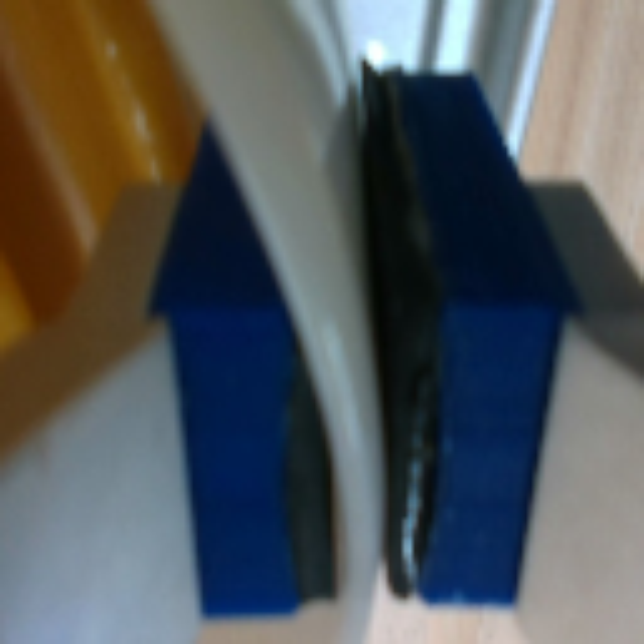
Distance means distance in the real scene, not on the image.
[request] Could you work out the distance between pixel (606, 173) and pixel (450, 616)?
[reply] 211 mm
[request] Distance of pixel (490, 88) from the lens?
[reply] 232 mm
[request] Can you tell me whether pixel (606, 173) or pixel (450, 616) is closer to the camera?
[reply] pixel (606, 173)
